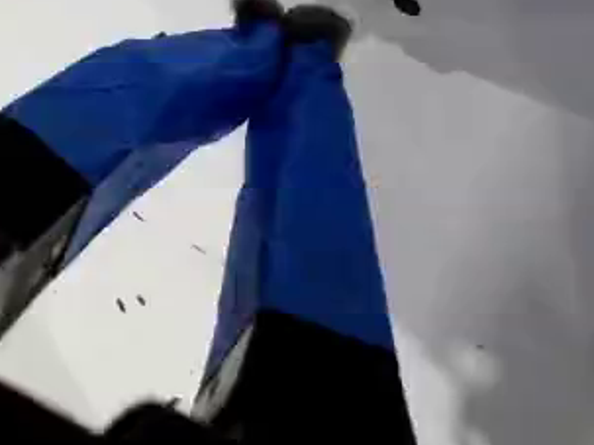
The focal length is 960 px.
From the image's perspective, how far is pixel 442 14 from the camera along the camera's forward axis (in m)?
0.145

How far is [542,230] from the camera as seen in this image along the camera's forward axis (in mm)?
148

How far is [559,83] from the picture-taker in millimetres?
136

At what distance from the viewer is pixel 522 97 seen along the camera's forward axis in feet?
0.463

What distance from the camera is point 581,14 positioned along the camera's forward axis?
0.426 ft

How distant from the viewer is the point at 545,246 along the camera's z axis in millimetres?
148

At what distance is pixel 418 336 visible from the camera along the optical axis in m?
0.175

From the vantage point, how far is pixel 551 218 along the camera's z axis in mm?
146
